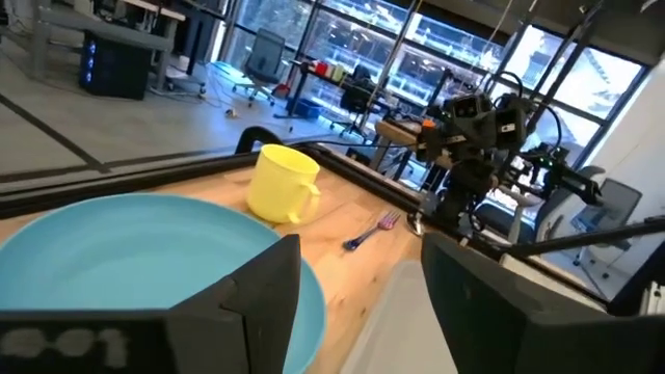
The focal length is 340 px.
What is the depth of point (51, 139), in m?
2.123
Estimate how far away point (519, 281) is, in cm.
7.3
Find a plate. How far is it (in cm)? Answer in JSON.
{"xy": [126, 252], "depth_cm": 31.9}
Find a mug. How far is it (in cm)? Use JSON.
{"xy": [285, 193], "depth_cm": 45.7}
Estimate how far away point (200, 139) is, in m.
3.141
